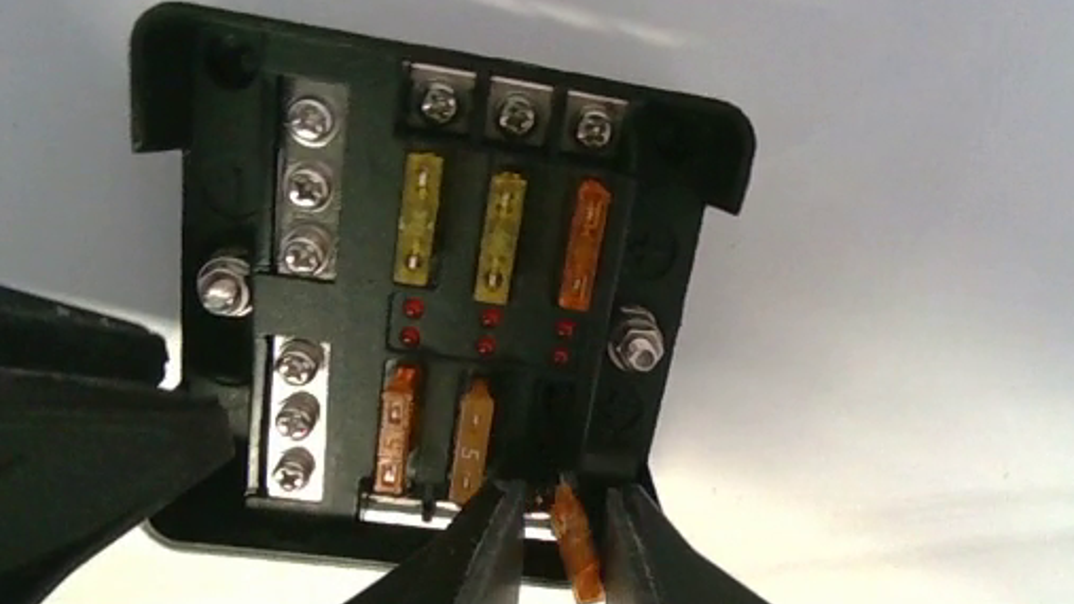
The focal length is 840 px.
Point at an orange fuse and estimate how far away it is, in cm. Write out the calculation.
Pixel: (579, 554)
Endpoints: (558, 486), (594, 603)
Span in the image = √((594 − 558)² + (603 − 486)²) = 122 px
Real span ≈ 2.2 cm
Distance = focal length × real span / span in the image = 840 × 2.2 / 122 = 15.1 cm
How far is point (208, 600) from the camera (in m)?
0.181
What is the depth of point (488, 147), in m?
0.128
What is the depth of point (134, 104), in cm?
11.4
